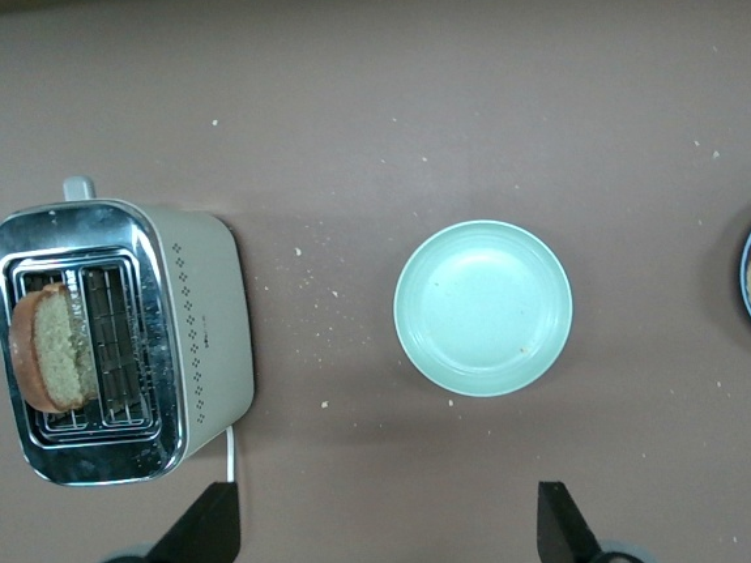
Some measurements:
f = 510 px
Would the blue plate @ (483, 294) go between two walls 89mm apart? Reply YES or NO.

NO

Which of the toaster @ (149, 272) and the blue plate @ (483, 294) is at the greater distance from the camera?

The blue plate is the more distant one.

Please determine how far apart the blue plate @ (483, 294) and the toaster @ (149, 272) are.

It comes to 34cm.

